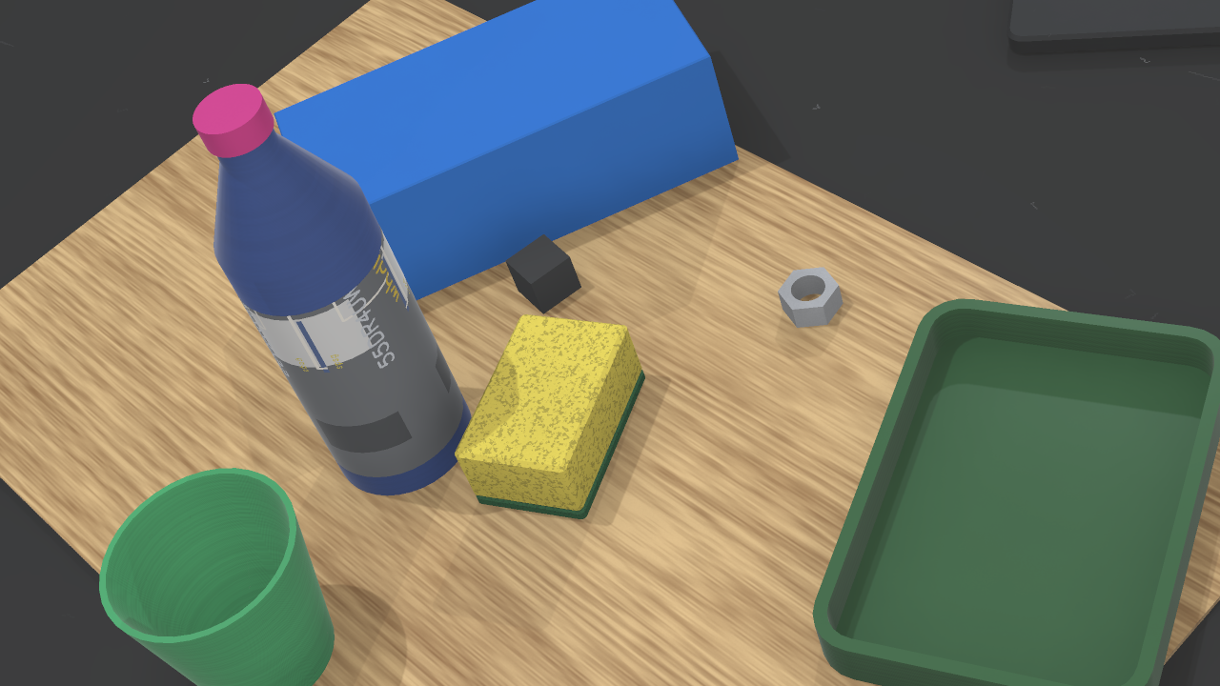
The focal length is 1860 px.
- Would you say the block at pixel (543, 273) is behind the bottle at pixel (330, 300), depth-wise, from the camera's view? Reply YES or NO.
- YES
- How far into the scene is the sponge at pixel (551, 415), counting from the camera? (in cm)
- 84.4 centimeters
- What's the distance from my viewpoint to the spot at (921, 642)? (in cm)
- 76.1 centimeters
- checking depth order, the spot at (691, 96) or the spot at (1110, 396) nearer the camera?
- the spot at (1110, 396)
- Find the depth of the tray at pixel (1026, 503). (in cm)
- 79.3 centimeters
